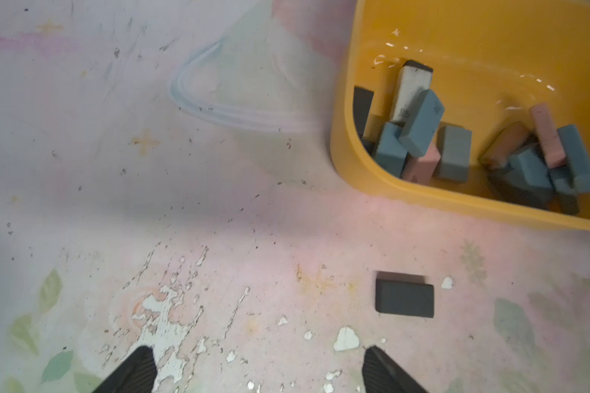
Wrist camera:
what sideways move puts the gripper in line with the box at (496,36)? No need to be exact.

0.20 meters to the right.

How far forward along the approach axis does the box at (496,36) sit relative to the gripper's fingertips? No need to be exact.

0.19 meters.

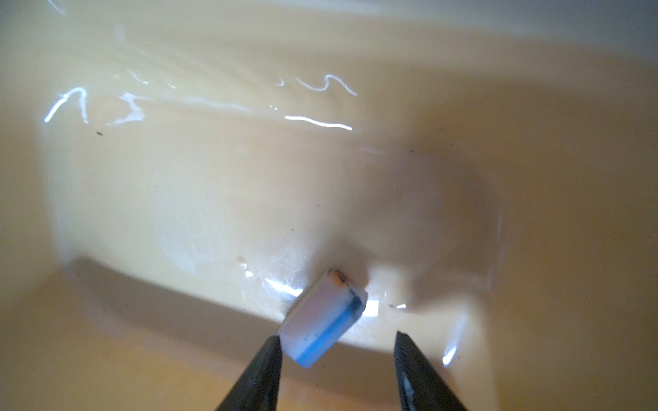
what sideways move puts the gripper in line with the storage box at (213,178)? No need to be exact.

0.05 meters to the left.

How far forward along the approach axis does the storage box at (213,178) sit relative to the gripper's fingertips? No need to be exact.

0.04 meters.

